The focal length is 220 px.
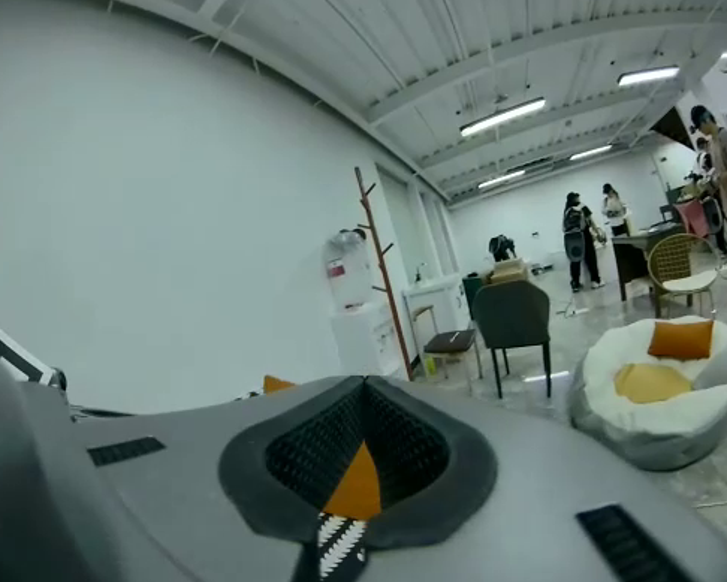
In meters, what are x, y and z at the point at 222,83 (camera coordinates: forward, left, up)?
(0.971, 0.934, 1.324)

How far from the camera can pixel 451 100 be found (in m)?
2.21

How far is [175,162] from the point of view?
2.551 feet

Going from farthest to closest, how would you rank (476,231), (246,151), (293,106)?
(476,231) → (293,106) → (246,151)

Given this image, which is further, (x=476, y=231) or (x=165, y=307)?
(x=476, y=231)

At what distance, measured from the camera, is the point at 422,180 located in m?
4.14

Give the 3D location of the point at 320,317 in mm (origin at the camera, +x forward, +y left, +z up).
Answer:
(1378, 261, -167)

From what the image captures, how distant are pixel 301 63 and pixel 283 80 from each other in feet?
0.73

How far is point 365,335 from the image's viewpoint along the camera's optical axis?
1293mm

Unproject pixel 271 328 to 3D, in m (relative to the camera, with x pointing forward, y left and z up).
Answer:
(1.092, 0.460, -0.193)

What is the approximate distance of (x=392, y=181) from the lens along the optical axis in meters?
3.35

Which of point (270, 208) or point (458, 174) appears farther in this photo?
point (458, 174)

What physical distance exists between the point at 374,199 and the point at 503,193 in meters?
3.61

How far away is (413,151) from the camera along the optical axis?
343.4cm

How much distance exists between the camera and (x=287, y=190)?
1349 mm

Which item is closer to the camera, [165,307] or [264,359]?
[165,307]

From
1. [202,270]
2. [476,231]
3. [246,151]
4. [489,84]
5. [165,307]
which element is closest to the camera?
[165,307]

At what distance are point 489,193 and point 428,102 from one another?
2.87m

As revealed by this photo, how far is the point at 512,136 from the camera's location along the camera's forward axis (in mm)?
2803

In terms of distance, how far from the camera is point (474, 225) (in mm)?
4529

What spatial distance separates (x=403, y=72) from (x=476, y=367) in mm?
2979

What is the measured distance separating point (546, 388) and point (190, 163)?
2401mm

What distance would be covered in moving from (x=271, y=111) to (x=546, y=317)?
7.525ft
